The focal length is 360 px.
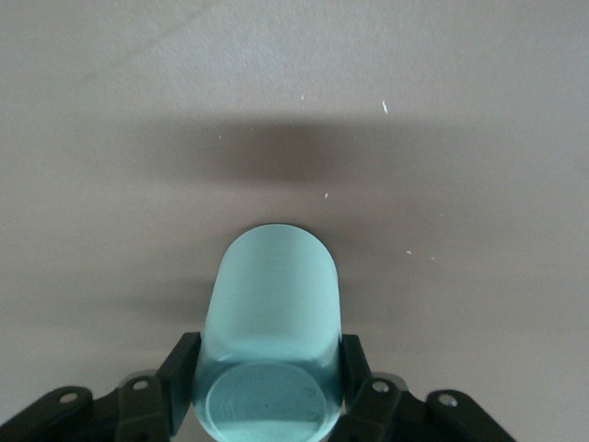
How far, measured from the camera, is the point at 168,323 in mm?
213

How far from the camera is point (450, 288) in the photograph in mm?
207

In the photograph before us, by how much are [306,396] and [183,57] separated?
15.3 centimetres

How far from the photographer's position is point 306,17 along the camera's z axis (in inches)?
6.25

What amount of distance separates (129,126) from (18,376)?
7.14 inches

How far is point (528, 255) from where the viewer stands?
0.200 m

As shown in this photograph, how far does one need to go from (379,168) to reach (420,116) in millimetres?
31

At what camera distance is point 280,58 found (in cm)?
16.4

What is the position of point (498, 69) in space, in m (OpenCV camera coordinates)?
(0.095, -0.072, 0.167)

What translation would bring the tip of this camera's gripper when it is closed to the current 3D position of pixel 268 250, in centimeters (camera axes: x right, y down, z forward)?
(-0.3, -4.6, 0.6)

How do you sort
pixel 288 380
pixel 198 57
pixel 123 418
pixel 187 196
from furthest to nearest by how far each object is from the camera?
pixel 187 196
pixel 198 57
pixel 288 380
pixel 123 418

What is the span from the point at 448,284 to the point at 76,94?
0.720 feet

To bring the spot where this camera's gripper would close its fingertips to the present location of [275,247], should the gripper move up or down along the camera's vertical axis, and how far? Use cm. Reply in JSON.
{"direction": "up", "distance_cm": 4.8}

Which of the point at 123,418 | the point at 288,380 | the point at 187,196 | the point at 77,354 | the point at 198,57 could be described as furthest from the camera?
the point at 77,354

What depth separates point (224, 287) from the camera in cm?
15.7

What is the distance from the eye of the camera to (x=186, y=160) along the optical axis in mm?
180

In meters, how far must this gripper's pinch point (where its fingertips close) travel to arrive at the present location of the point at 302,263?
0.043

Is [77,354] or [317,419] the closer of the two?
[317,419]

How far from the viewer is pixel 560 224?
19.4 cm

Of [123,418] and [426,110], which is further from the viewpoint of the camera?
[426,110]

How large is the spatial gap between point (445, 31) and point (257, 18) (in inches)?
3.39

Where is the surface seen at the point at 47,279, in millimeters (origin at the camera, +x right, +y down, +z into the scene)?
(-143, 33, 203)

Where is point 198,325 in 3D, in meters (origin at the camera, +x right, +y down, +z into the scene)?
(-0.059, 0.062, 0.214)

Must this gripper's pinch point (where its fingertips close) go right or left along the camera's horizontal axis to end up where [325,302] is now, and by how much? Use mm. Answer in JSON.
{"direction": "right", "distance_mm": 23}

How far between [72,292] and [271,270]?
131 millimetres

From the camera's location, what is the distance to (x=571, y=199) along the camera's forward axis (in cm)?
18.9
